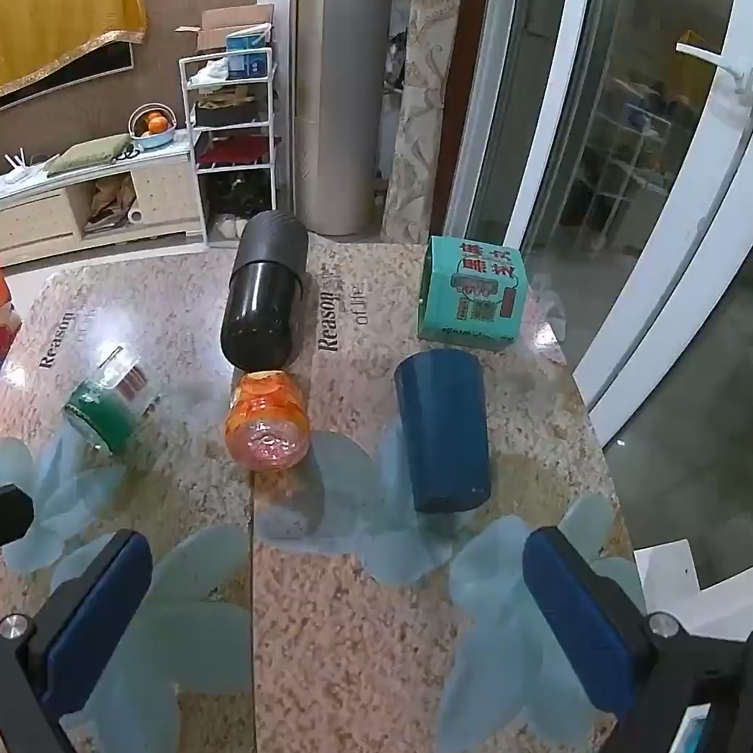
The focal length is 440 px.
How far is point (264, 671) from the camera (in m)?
0.265
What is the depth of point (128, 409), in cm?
33.6
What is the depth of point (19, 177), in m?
1.431
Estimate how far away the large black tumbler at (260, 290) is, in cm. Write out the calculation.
Physical span ≈ 7.1 cm
Edges: (229, 285), (303, 299)
Apparent span = sqrt((303 - 229)^2 + (299 - 285)^2) = 75 px
Distance = focal length * physical span / apparent span = 440 * 7.1 / 75 = 41.7 cm
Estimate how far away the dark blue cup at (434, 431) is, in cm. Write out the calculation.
Physical span ≈ 6.5 cm
Edges: (403, 434), (487, 427)
Apparent span = sqrt((487 - 403)^2 + (434 - 427)^2) = 84 px
Distance = focal length * physical span / apparent span = 440 * 6.5 / 84 = 34.0 cm
